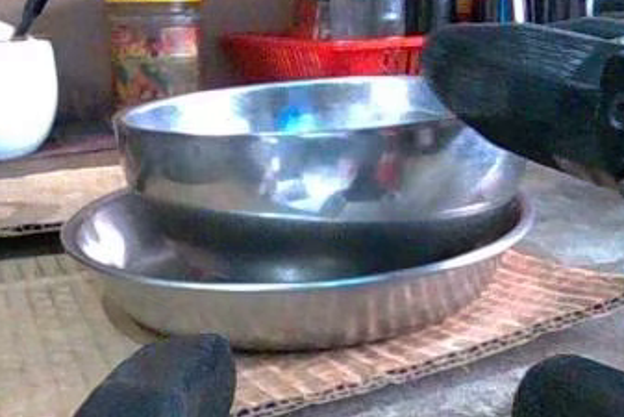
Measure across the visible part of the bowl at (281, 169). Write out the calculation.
Physical span ≈ 12.7 cm
Endpoints: (126, 169), (523, 169)
Span in pixels = 523 − 126 = 397 px
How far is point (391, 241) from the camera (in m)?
0.226
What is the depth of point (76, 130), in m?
0.607
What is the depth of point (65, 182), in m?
0.422
